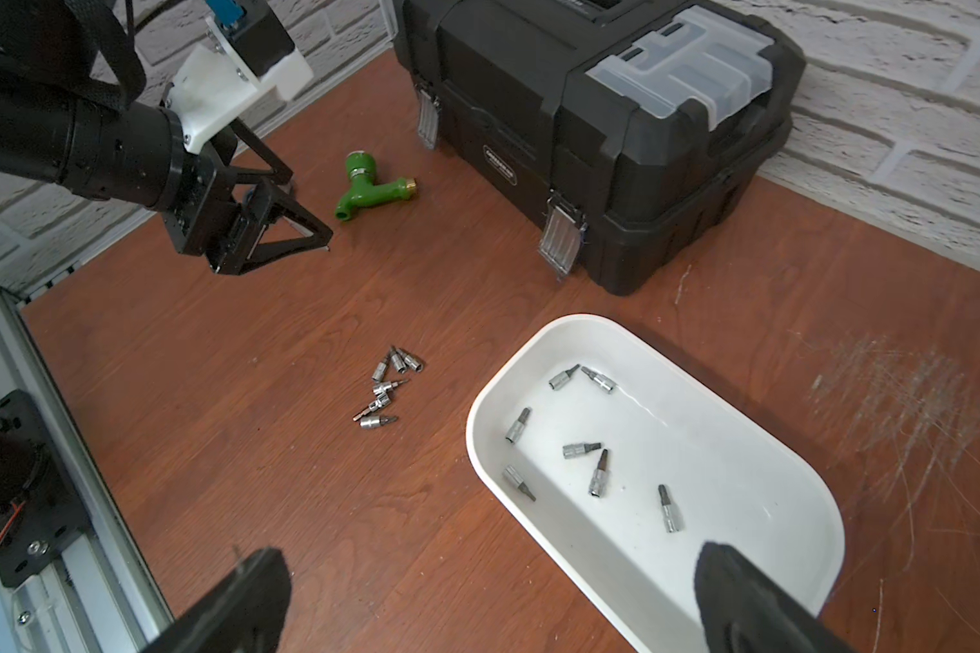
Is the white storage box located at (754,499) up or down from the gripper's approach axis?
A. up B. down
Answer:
B.
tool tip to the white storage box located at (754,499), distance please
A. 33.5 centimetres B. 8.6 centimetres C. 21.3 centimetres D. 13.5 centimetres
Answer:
A.
